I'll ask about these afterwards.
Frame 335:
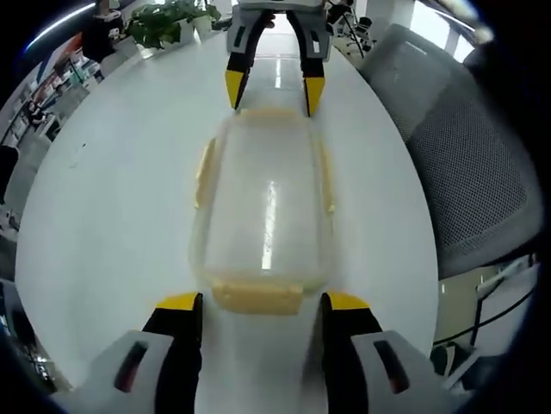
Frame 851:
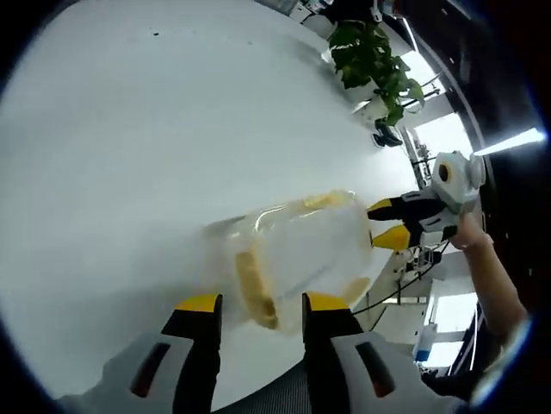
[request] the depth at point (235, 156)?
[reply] About 20.9cm
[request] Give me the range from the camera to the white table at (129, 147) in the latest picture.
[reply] About 13.6cm
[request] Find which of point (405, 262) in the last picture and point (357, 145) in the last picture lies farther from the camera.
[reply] Point (405, 262) in the last picture
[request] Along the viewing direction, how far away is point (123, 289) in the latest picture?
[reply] About 11.1cm
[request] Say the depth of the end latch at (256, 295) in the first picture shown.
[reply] About 11.8cm
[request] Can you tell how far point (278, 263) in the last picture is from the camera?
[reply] About 20.6cm
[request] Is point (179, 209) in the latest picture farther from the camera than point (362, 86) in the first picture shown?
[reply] Nope
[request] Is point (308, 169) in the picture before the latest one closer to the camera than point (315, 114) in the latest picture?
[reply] Yep
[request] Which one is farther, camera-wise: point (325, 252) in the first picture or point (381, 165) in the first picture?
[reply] Point (381, 165) in the first picture
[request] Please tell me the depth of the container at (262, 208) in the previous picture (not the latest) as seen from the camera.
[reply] About 15.1cm
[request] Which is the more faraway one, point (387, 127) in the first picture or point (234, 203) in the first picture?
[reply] Point (387, 127) in the first picture
